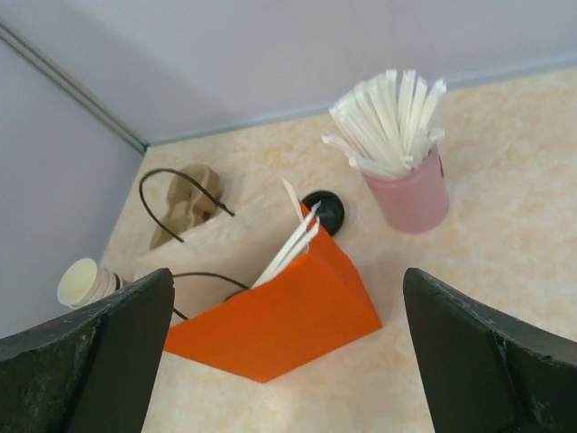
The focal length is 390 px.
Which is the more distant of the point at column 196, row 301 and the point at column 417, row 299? That's the point at column 196, row 301.
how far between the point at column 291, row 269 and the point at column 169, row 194 The distance is about 53.3 cm.
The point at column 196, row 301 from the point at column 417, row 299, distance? My estimate is 43.5 cm.
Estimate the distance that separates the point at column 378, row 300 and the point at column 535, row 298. Just about 21.1 cm.
